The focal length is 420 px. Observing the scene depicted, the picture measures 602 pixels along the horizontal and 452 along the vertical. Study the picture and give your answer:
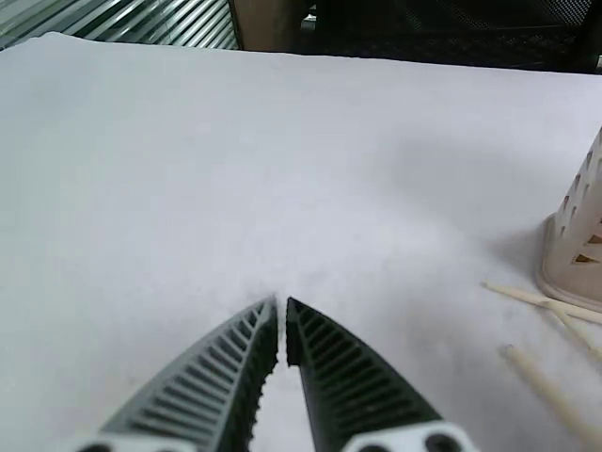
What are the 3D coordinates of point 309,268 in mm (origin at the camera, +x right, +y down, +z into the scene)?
(5, 26, 261)

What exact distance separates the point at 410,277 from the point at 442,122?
15.5 cm

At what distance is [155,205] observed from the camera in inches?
12.12

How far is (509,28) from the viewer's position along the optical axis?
0.58 meters

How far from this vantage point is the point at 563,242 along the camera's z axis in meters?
0.22

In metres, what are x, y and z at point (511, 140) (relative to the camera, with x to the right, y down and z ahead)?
(0.159, -0.066, 0.325)

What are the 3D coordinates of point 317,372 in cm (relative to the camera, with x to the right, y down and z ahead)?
(0.4, 3.5, 10.2)

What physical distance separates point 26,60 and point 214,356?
508mm

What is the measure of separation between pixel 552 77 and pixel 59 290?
422 mm

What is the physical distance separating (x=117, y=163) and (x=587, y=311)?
13.24 inches

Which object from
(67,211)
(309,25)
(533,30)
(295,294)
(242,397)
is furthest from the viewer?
(309,25)

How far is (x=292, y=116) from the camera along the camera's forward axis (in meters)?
0.37

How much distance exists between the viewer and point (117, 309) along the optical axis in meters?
0.25

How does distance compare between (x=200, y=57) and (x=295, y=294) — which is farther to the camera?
(x=200, y=57)

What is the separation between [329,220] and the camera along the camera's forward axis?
28.6 cm

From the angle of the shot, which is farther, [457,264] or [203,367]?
[457,264]

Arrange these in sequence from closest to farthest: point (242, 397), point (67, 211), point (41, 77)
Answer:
point (242, 397) → point (67, 211) → point (41, 77)

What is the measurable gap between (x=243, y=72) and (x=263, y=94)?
0.05 meters

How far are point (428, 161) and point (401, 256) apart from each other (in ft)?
0.30

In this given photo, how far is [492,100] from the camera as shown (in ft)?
1.18

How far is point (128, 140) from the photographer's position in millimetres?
361

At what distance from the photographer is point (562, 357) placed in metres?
0.21

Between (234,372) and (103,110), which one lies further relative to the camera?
(103,110)
